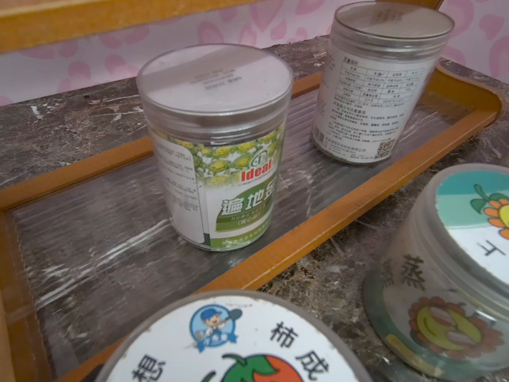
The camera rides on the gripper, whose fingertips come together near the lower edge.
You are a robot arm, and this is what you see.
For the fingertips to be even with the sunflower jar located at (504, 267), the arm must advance 2.7 cm.
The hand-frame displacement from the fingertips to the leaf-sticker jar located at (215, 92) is 1.0 cm to the left, 8.2 cm up and 8.3 cm forward.
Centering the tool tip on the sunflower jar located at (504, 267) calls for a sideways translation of 10.7 cm to the right.
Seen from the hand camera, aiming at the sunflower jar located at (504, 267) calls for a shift up.
